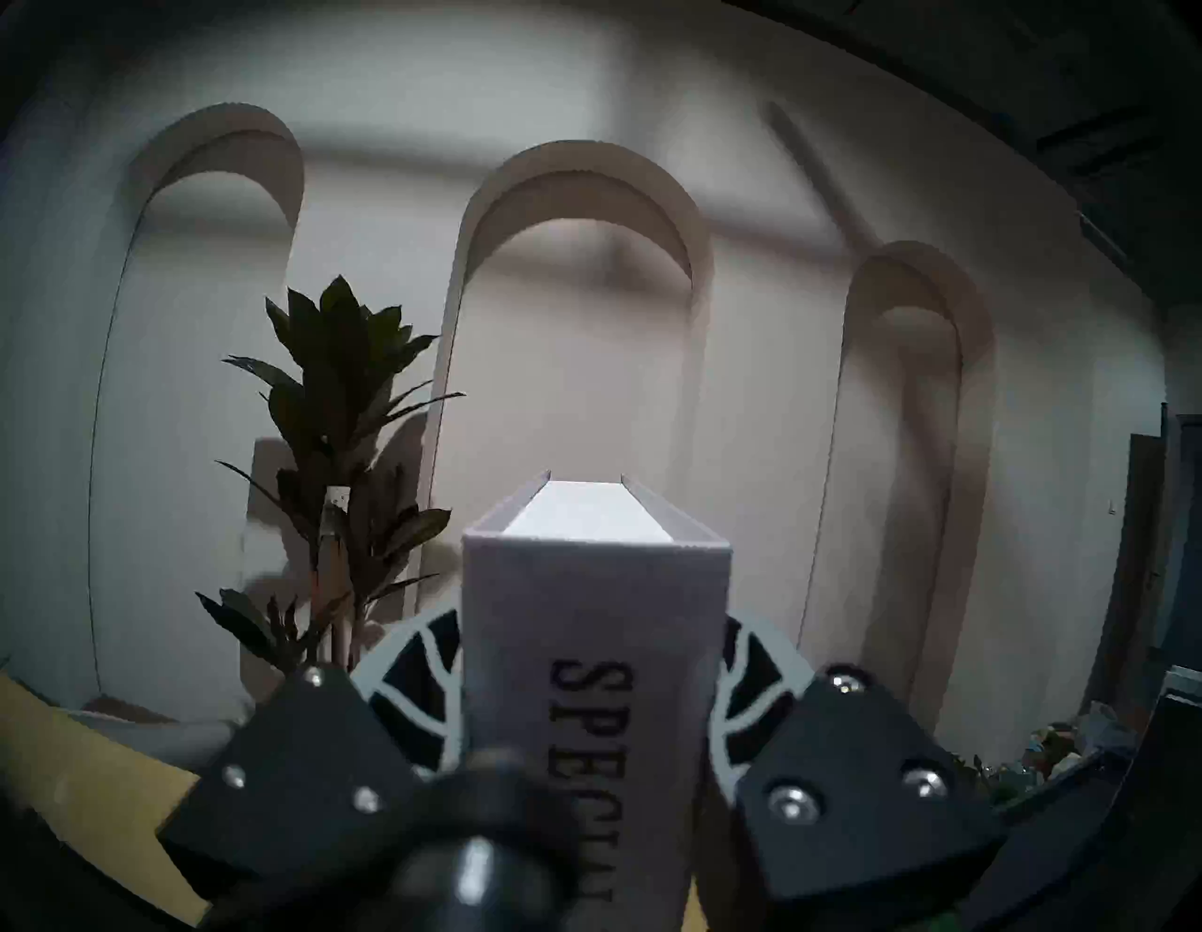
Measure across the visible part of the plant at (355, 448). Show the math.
Actual span ≈ 71.5 cm
Edge pixels: (266, 300), (414, 546)
Span in pixels = √((414 - 266)² + (546 - 300)²) = 287 px
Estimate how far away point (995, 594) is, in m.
1.620
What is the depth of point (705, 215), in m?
1.404
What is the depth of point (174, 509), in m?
1.342
